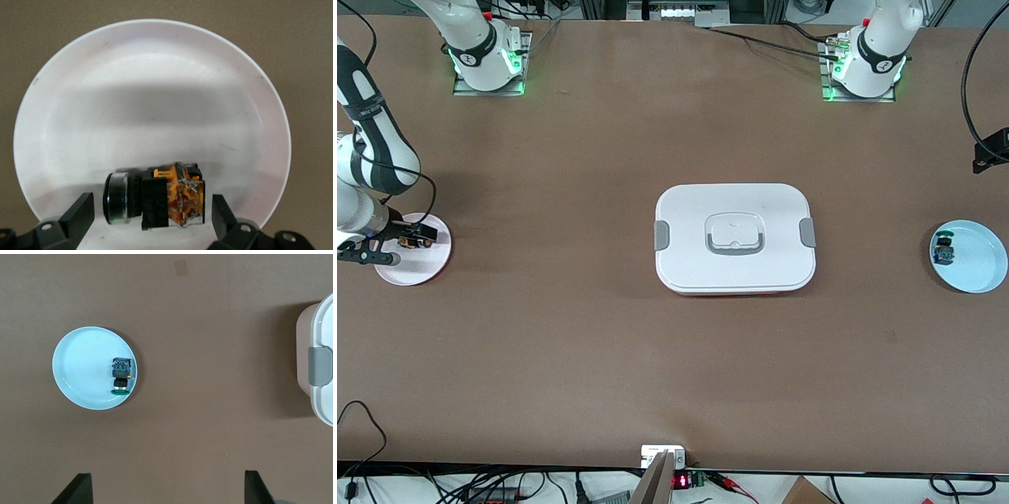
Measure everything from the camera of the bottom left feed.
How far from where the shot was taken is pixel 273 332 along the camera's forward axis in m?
0.534

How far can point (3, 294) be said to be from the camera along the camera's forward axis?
1.861 ft

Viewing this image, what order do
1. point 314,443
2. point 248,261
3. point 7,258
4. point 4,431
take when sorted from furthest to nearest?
point 4,431
point 314,443
point 7,258
point 248,261

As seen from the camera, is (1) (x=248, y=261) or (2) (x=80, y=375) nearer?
(1) (x=248, y=261)

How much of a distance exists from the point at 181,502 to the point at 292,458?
296 mm

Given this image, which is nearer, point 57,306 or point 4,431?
point 57,306

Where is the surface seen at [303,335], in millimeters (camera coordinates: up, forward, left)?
(79, 450, -250)

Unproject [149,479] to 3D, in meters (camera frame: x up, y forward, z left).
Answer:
(-0.249, 0.645, 0.042)

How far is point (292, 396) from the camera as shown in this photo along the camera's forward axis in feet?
1.849

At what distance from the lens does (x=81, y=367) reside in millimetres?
588

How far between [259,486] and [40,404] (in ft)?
1.973

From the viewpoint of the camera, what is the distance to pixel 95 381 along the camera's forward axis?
593 millimetres

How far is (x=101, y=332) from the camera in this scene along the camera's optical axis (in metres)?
0.564

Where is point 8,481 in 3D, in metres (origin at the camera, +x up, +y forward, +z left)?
(-0.260, 0.680, 0.399)

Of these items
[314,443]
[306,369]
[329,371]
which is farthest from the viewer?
[314,443]

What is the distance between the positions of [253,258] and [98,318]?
1.127 ft

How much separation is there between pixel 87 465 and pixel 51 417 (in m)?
0.147

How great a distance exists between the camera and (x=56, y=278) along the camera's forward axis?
54.9 centimetres

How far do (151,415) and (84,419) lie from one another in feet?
0.522

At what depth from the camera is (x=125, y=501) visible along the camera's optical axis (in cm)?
66.7

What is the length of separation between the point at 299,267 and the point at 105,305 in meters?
0.408

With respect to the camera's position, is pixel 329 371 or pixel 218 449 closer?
pixel 329 371

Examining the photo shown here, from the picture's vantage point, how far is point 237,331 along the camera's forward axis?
1.774ft
